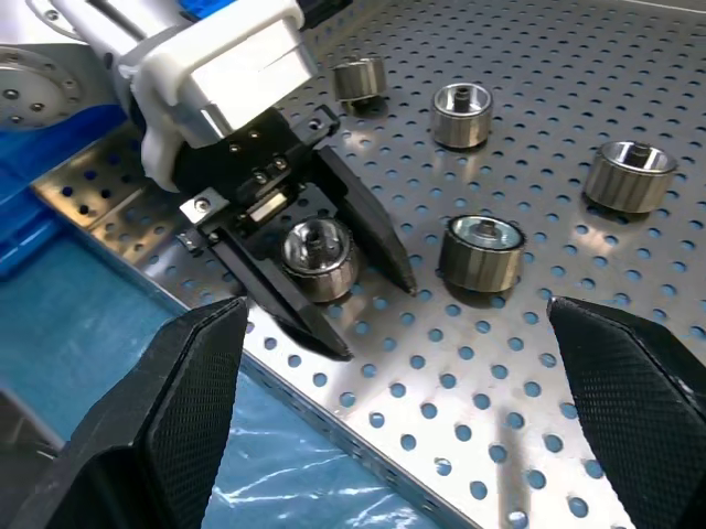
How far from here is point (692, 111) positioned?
0.254 meters

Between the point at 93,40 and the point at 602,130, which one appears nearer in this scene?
the point at 93,40

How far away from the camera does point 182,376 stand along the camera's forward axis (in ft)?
0.219

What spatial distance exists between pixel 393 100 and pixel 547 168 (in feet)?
0.368

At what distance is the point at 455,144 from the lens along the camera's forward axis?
0.254 m

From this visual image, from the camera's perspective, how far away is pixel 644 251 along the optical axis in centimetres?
20.7

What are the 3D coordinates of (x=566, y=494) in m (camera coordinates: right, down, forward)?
(0.077, 0.080, 0.150)

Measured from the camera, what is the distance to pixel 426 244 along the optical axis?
222mm

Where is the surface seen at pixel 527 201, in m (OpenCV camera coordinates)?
(0.097, -0.035, 0.232)

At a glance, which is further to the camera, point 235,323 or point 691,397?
point 235,323

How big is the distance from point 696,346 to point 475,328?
8.9 cm

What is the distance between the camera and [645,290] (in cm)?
19.5

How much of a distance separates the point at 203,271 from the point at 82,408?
3.14 inches

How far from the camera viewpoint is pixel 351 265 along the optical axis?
0.650 feet

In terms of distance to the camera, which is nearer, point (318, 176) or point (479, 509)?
point (479, 509)

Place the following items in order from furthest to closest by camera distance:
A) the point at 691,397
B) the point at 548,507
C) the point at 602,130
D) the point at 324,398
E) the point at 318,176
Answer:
the point at 602,130 > the point at 318,176 > the point at 324,398 > the point at 548,507 > the point at 691,397

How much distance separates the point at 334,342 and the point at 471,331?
6.1 cm

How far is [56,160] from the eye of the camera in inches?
9.03

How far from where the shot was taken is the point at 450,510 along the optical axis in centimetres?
13.3

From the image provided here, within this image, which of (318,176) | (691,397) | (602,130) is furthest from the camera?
(602,130)

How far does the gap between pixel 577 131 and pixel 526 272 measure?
0.363 ft

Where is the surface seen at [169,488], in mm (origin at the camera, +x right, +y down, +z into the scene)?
(-25, 31, 60)

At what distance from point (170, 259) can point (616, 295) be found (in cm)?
21.8
